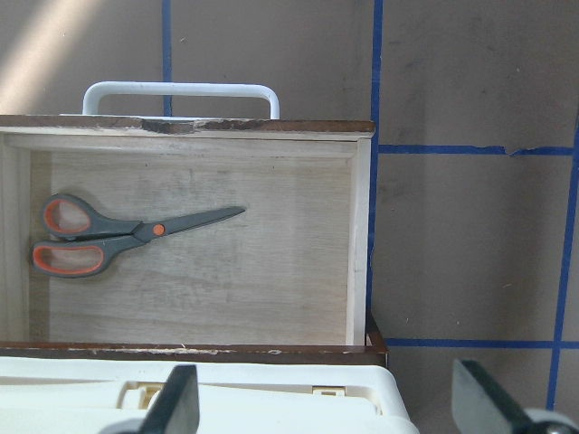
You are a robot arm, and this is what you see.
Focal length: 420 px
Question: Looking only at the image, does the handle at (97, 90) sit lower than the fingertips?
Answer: No.

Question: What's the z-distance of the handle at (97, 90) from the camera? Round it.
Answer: 35 cm or so.

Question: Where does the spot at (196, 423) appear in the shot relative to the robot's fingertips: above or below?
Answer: In the shot, the spot at (196, 423) is below the robot's fingertips.

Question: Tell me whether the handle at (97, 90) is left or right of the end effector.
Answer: That's left.

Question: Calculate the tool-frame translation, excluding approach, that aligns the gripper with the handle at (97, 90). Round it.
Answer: The gripper should go 17 cm to the left and 14 cm up.

